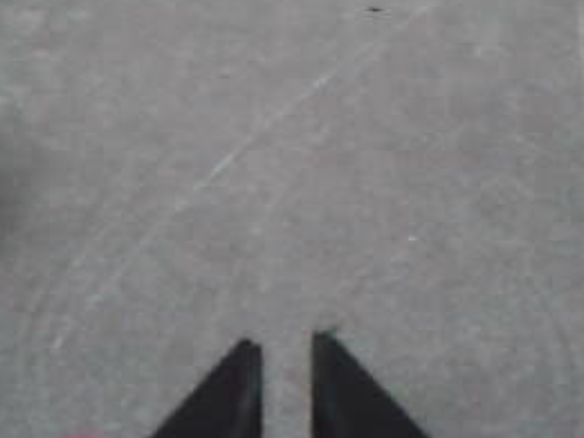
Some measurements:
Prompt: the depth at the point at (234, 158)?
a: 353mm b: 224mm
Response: a

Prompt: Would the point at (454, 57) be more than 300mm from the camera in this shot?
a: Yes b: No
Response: a

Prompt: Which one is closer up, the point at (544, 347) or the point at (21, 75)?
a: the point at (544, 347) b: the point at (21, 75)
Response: a

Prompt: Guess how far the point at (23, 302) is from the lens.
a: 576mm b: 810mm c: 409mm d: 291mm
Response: d

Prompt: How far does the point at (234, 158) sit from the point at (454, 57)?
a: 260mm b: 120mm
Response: b

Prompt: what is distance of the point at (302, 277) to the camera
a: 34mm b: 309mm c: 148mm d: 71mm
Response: b

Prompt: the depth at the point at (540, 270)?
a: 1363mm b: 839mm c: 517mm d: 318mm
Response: d

